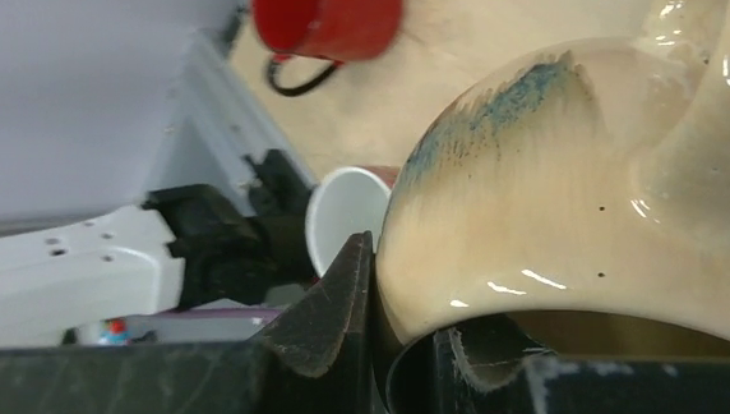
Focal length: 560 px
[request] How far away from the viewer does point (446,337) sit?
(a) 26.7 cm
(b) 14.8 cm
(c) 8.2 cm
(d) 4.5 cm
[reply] c
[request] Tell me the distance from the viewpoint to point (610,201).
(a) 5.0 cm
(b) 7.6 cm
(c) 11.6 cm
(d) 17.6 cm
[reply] b
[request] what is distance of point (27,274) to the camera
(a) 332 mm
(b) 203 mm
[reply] a
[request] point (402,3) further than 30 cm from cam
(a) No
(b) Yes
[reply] b
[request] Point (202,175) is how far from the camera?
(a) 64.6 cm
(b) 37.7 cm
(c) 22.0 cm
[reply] a
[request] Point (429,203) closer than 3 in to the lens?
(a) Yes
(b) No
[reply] b
